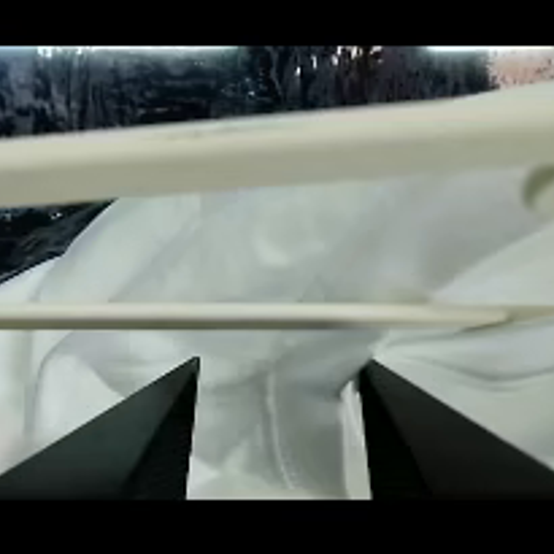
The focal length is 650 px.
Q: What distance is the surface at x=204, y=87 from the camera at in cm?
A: 31.9 cm.
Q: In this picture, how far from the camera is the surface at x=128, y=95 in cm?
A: 30.0 cm.
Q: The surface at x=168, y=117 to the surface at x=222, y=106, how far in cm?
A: 3.0 cm.
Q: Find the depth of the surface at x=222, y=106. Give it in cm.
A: 32.5 cm.
